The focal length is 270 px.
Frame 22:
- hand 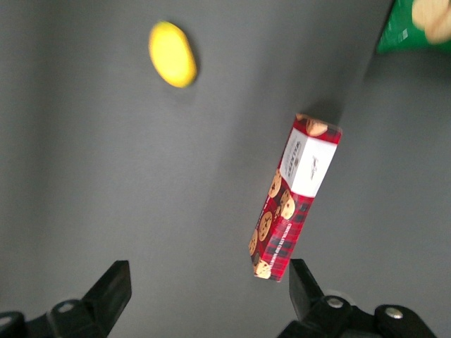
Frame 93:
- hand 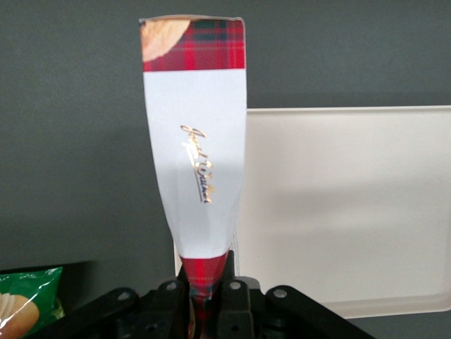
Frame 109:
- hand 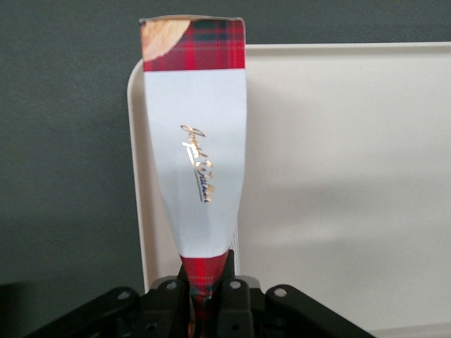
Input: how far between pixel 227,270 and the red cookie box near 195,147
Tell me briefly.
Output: Just about 2.4 in.
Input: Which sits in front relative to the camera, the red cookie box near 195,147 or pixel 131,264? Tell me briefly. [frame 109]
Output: Going with the red cookie box near 195,147.
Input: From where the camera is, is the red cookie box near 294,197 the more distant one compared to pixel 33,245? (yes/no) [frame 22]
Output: No
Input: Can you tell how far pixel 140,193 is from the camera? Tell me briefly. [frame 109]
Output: 8.3 in.
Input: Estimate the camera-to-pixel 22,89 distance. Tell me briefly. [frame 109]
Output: Around 7.8 in.
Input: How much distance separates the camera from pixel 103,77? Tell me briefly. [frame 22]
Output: Around 16.6 in.
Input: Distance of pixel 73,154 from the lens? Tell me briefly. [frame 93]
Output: That's 12.5 in.
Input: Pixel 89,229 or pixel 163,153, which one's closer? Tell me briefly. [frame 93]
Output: Pretty sure it's pixel 163,153.
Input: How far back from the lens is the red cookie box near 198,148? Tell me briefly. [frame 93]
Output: The red cookie box near 198,148 sits about 4.4 in away.
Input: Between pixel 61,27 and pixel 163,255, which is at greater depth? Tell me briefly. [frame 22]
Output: Pixel 163,255 is farther.
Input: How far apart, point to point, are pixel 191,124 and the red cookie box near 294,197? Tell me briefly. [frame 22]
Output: Around 7.9 in, point to point.
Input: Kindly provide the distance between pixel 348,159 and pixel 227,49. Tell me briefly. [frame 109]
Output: 6.8 in
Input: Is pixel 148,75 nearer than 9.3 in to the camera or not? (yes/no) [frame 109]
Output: Yes
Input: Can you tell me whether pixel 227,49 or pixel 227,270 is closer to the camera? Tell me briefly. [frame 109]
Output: The nearer one is pixel 227,49.
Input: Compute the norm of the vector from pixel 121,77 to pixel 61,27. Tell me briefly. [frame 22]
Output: Estimated: 4.3 in.
